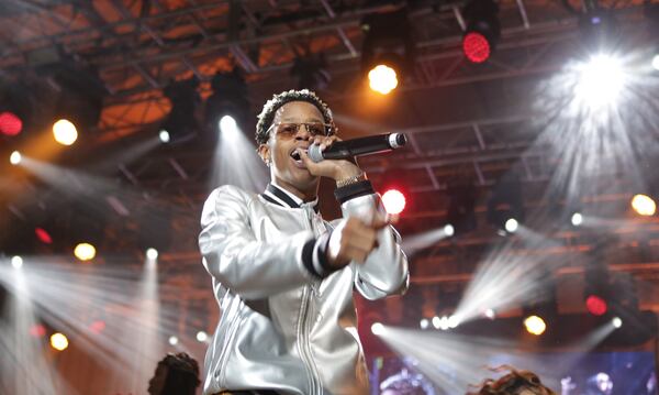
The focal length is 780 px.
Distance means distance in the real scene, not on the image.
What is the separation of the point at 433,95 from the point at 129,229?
4747mm

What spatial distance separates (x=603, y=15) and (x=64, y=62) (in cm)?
523

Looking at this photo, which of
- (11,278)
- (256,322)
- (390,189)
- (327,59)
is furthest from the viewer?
(11,278)

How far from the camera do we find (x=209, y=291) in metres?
13.1

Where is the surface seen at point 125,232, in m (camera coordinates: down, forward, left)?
(0.51, 11.33, 2.95)

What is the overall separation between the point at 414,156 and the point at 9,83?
4.75 m

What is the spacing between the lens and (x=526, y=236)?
10.4 m

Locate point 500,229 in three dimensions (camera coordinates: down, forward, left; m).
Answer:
(0.39, 9.62, -2.10)

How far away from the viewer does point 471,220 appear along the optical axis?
9.91 m

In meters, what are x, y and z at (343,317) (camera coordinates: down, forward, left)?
(0.33, 2.14, -0.04)

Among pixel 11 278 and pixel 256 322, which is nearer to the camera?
pixel 256 322

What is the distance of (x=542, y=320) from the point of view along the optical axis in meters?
10.7

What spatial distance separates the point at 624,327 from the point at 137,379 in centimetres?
769

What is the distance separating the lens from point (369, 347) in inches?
474

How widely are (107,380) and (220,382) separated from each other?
11.9m

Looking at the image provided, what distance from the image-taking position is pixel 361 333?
12094 mm

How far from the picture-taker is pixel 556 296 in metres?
11.1

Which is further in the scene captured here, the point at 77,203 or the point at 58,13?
the point at 77,203

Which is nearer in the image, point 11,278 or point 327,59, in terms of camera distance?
point 327,59

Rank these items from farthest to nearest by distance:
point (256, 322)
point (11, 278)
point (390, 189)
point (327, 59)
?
point (11, 278)
point (390, 189)
point (327, 59)
point (256, 322)

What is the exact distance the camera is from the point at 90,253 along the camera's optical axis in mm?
10641

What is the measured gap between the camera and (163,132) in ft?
27.1

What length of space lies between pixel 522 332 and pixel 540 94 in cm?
359
